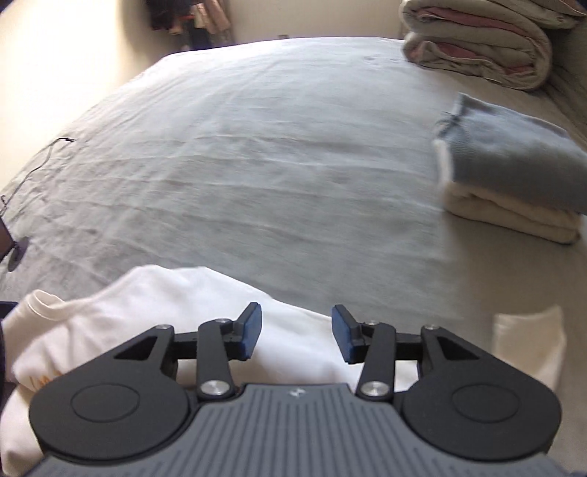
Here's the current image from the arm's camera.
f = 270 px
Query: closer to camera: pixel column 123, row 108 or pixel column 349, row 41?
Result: pixel column 123, row 108
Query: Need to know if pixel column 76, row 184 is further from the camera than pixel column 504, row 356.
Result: yes
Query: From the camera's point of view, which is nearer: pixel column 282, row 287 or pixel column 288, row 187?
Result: pixel column 282, row 287
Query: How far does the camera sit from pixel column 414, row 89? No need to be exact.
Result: approximately 49 centimeters
